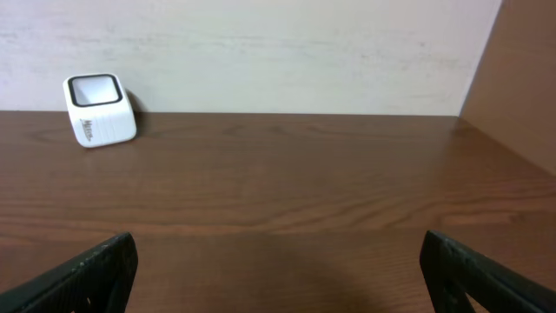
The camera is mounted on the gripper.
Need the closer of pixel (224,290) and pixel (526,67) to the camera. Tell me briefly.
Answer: Pixel (224,290) is in front.
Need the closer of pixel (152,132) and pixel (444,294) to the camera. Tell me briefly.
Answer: Pixel (444,294) is in front.
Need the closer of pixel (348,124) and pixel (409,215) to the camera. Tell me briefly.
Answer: Pixel (409,215) is in front.
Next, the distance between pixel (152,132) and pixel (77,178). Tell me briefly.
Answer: Roughly 15.5 cm.
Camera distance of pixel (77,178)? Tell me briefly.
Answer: About 38.2 cm from the camera.
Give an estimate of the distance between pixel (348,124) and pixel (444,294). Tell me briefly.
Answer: roughly 53.2 cm
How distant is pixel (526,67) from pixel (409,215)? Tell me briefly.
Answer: It's about 41.5 cm.
